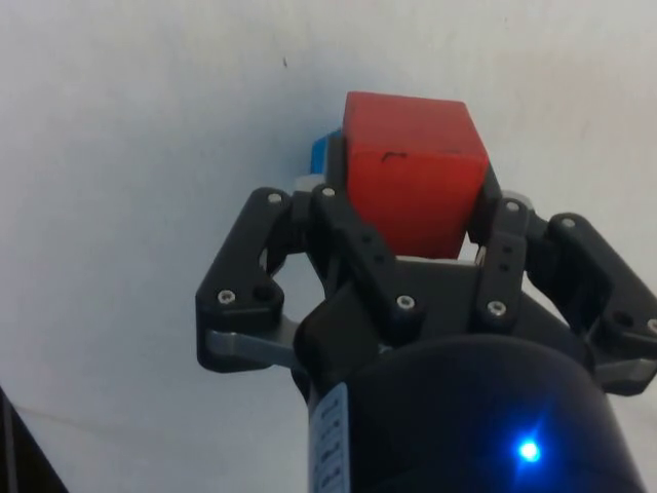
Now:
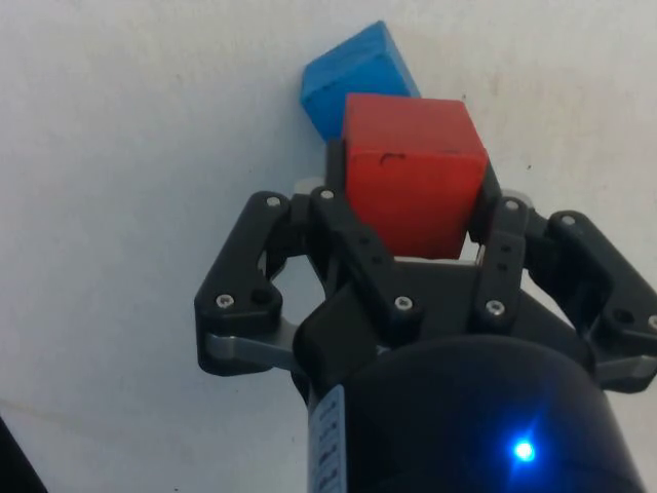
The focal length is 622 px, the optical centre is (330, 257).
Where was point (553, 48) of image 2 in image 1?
[529, 129]
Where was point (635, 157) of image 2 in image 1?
[603, 216]
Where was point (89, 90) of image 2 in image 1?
[123, 164]
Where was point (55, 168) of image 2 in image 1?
[91, 228]
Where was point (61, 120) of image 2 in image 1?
[96, 188]
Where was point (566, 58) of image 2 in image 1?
[540, 136]
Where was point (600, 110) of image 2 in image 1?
[570, 178]
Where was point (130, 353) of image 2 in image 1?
[154, 381]
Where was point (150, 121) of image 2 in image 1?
[176, 189]
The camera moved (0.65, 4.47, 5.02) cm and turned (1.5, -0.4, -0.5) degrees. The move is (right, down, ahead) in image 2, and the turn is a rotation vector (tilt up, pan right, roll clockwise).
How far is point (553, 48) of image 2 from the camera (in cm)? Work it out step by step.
Match in image 1: (529, 129)
Lens distortion: small
With the camera's turn undone = (529, 129) rotated by (-1.5, 0.4, 0.5) degrees = (534, 147)
Disparity in y = 147 - 48 = 99 px
Pixels from centre = 147 - 257 = -110 px
Depth = (focal length × move down - pixels from centre × move ahead) / disparity = (622 × 4.47 - (-110) × 5.02) / 99 = (2780.34 - (-552.2)) / 99 = 3332.54 / 99 = 33.7 cm
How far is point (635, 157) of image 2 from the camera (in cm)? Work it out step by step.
Match in image 1: (603, 216)
Lens distortion: small
With the camera's turn undone = (603, 216) rotated by (-1.5, 0.4, 0.5) degrees = (608, 235)
Disparity in y = 235 - 157 = 78 px
Pixels from centre = 235 - 257 = -22 px
Depth = (focal length × move down - pixels from centre × move ahead) / disparity = (622 × 4.47 - (-22) × 5.02) / 78 = (2780.34 - (-110.44)) / 78 = 2890.78 / 78 = 37.1 cm
